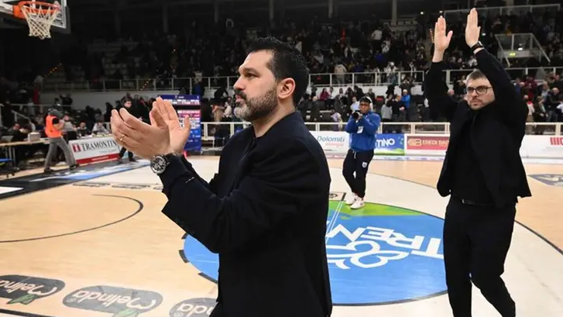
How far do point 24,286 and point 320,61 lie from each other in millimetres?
20181

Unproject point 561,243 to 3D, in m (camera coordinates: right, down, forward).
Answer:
(3.45, 1.05, 5.28)

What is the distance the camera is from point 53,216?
23.2 feet

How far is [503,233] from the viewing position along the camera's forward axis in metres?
2.72

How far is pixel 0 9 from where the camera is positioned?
954 cm

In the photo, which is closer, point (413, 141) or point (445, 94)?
point (445, 94)

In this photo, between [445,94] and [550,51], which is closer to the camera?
[445,94]

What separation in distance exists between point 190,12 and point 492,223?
3342 centimetres

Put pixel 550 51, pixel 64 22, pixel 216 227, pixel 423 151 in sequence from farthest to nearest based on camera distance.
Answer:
pixel 550 51
pixel 423 151
pixel 64 22
pixel 216 227

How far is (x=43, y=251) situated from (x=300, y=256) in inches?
190

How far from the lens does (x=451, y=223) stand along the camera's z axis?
114 inches

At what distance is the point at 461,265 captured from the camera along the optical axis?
287 centimetres

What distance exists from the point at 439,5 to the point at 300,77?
31.6 meters

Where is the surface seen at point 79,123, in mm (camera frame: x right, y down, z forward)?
(-9514, -1643, 20919)

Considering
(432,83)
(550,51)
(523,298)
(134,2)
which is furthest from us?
(134,2)

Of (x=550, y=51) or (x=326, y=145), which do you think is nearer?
(x=326, y=145)

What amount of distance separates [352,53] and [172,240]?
19855 millimetres

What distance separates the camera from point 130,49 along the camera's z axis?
29539mm

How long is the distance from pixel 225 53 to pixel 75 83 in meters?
8.88

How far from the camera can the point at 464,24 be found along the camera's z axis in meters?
22.7

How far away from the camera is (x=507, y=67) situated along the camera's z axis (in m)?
18.3

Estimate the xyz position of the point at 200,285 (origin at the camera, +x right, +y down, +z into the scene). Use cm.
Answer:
(-76, 120, 415)

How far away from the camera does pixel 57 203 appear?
319 inches
